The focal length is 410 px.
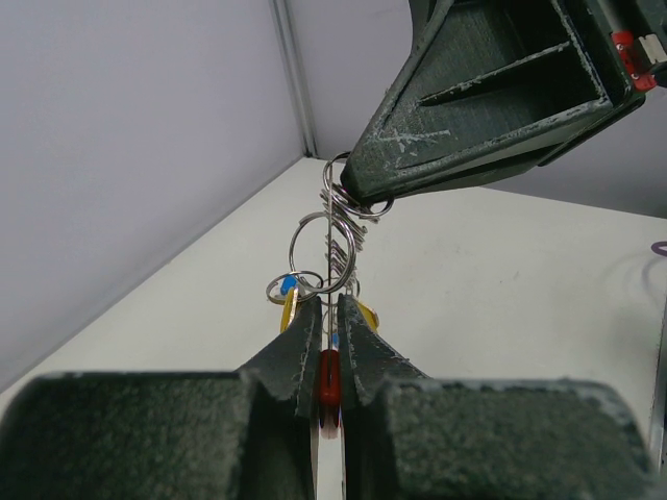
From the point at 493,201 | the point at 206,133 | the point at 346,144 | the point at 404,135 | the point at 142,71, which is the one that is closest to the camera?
the point at 404,135

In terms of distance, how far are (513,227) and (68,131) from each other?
672 millimetres

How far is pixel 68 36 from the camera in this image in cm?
54.0

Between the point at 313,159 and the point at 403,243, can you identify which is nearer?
the point at 403,243

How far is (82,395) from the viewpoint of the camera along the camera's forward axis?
33 mm

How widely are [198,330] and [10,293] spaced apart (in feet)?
0.852

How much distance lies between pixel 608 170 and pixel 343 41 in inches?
20.63

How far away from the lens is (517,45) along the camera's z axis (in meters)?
0.137

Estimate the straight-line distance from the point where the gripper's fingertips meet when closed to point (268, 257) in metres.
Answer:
0.550

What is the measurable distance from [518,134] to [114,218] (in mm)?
668

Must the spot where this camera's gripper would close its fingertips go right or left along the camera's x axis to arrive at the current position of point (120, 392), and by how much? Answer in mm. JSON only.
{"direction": "left", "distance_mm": 18}

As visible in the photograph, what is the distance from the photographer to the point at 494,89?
131mm

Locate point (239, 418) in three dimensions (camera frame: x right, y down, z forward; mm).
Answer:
(-8, 13, 32)

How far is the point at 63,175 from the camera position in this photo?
576 mm

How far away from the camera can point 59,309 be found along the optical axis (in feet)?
2.025

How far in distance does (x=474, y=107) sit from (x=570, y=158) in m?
0.668

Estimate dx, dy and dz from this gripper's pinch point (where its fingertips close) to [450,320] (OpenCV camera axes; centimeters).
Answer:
(14.9, 6.7, 37.4)

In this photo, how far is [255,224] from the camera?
0.772m

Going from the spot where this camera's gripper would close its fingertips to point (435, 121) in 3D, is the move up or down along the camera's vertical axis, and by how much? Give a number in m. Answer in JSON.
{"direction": "up", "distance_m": 0.060}

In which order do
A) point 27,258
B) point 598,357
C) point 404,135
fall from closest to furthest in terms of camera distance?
point 404,135, point 598,357, point 27,258

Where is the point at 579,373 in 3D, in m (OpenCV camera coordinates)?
(0.266, 0.129, 0.437)

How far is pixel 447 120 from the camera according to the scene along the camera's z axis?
0.424 feet

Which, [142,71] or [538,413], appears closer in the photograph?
[538,413]

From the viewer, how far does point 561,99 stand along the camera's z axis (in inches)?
5.12

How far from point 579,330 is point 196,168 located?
0.662 metres

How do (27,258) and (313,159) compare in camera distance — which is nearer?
(27,258)

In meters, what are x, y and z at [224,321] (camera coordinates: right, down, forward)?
(-0.158, 0.097, 0.590)
